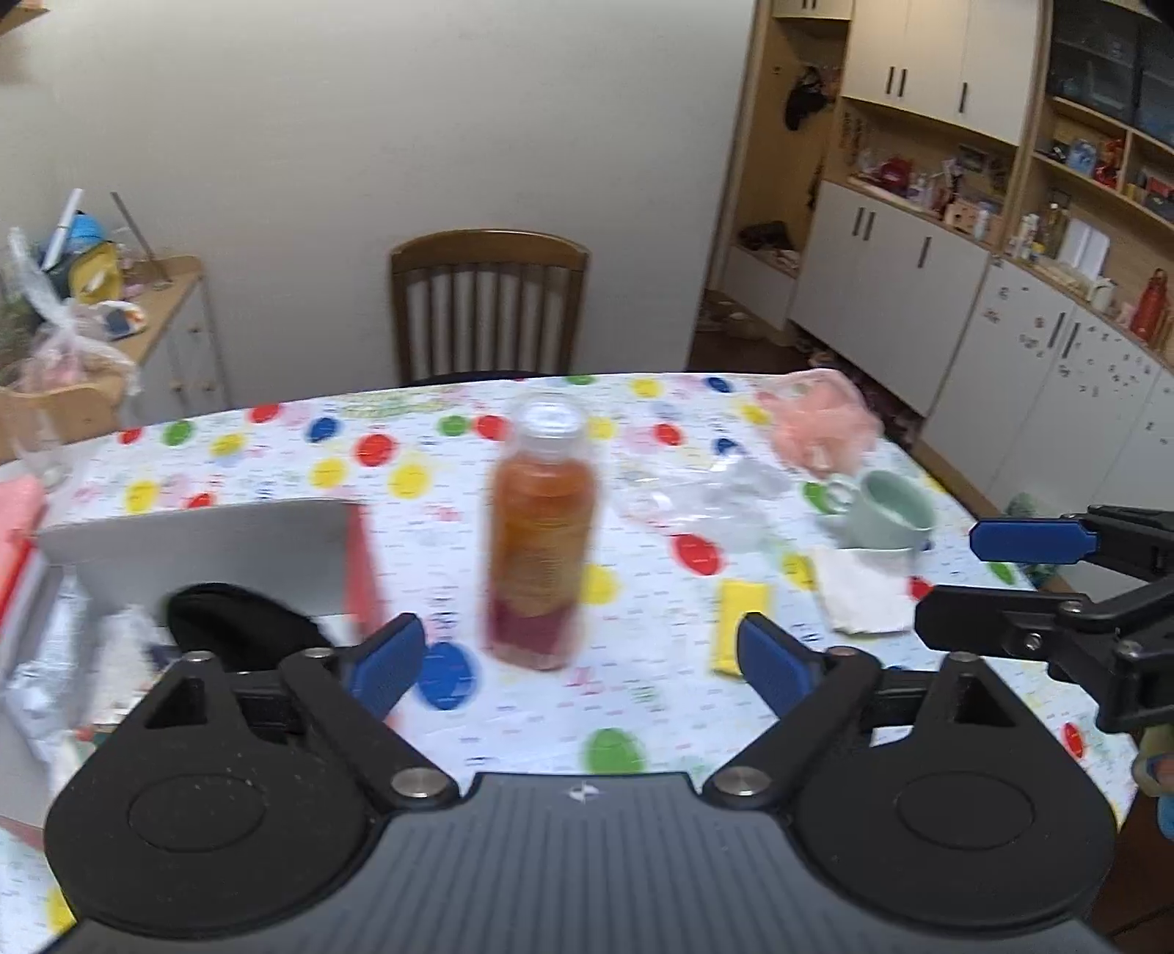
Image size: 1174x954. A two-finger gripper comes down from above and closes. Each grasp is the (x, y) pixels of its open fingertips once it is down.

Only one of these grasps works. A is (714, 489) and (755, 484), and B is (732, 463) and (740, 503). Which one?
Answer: B

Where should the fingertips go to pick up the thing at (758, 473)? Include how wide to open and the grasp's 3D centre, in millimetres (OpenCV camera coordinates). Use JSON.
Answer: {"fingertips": [[696, 464], [714, 509]], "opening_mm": 67, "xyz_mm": [117, -2, 517]}

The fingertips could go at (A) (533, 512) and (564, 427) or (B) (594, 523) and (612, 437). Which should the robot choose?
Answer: A

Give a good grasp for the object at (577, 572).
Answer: [[463, 458], [628, 478]]

